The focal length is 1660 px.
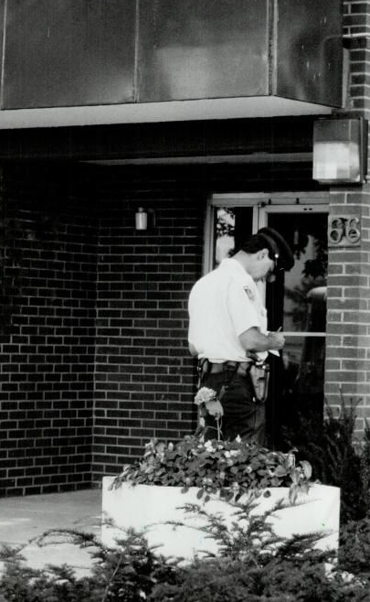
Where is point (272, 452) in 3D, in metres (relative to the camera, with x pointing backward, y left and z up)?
(-8.46, -0.44, -0.77)

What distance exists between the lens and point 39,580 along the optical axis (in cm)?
714

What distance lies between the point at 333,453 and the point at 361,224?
68.6 inches

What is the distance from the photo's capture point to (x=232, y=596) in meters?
7.19

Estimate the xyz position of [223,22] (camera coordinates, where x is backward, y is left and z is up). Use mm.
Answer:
(-10184, -236, 1713)

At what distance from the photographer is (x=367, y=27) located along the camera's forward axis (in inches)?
412

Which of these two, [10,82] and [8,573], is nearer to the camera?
[8,573]

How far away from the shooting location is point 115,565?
7.32 m

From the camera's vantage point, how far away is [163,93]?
10394 mm

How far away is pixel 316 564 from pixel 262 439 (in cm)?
239

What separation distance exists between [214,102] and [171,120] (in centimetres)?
100

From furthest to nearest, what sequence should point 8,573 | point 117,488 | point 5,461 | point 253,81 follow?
point 5,461 → point 253,81 → point 117,488 → point 8,573

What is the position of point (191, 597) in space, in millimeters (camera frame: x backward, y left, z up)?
(-7188, -27, -1271)

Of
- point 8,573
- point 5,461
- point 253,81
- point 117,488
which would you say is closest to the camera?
point 8,573

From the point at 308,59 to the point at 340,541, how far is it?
319 centimetres

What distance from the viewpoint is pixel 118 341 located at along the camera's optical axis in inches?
578

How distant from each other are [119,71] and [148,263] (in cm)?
409

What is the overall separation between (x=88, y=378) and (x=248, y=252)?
5.16m

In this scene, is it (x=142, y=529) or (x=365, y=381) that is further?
(x=365, y=381)

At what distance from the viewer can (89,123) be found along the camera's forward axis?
11654 mm

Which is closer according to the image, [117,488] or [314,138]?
[117,488]

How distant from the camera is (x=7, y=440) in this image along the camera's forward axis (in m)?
13.6

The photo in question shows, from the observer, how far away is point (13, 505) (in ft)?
43.4
